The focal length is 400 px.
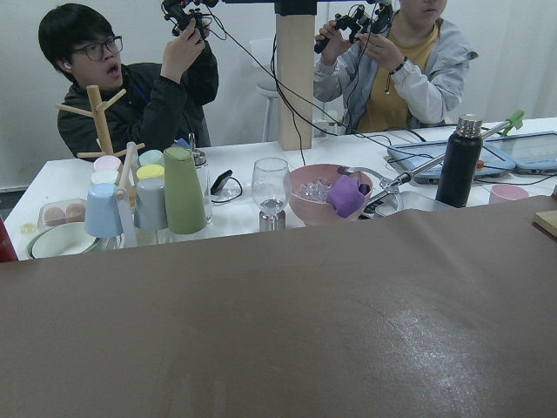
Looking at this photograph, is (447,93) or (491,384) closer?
(491,384)

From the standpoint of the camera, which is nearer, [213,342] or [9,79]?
[213,342]

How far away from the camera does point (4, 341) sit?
0.504 m

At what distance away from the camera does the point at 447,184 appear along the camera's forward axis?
925 mm

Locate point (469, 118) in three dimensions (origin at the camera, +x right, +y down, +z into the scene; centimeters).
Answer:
(40.8, -19.8, 86.6)

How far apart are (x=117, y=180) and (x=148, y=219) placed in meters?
0.099

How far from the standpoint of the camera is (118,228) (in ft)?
2.414

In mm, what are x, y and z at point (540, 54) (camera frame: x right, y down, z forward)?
(1613, -966, 2477)

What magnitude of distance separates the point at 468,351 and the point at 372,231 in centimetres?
26.9

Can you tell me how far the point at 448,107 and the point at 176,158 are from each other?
112.8 centimetres

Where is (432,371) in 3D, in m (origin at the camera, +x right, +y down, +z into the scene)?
(0.177, 0.184, 0.465)

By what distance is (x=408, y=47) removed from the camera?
60.07 inches

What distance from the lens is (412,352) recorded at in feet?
1.602

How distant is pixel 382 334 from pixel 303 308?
10.8cm

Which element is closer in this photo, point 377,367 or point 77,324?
point 377,367

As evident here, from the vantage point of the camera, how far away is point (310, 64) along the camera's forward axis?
117.8 cm

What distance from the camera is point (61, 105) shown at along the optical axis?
2.943 ft

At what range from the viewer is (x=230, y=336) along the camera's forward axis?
1.677 ft

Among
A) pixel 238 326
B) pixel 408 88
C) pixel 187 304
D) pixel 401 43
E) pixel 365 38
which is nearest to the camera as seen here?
pixel 238 326

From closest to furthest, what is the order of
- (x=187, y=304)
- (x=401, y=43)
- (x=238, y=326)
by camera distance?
1. (x=238, y=326)
2. (x=187, y=304)
3. (x=401, y=43)

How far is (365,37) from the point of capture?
1.268 m

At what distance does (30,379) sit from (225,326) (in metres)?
0.228

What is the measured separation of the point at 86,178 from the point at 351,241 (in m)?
0.816
